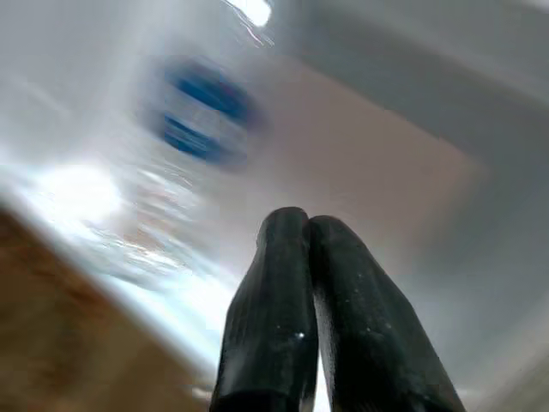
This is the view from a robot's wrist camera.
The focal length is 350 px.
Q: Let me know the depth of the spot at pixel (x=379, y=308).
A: Looks like 6.1cm.
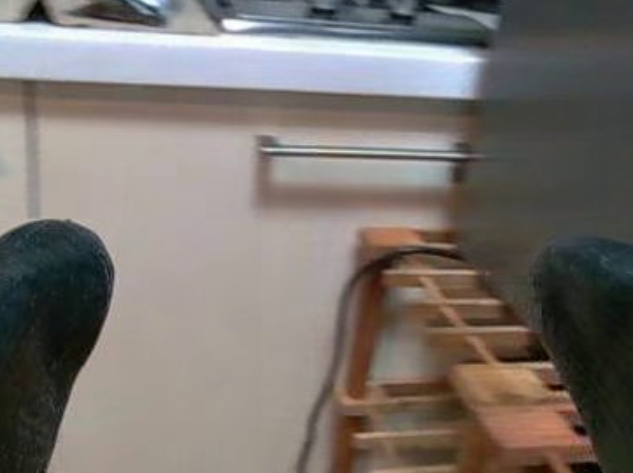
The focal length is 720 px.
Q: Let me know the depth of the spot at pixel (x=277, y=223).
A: Looks like 64.8cm.
